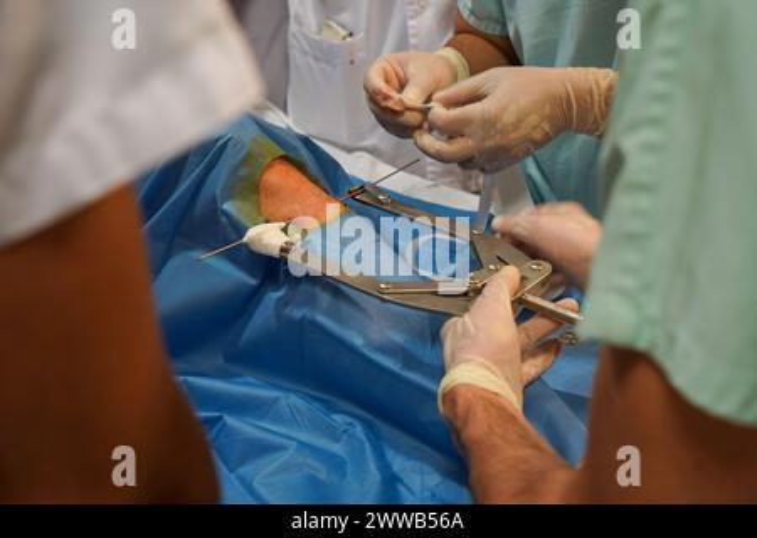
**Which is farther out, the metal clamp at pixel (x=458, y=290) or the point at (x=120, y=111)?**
metal clamp at pixel (x=458, y=290)

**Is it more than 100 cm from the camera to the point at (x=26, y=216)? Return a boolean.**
false

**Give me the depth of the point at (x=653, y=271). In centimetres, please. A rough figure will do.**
74

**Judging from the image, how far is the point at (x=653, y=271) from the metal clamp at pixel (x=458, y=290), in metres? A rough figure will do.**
0.40

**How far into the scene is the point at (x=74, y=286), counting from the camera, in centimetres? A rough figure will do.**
71

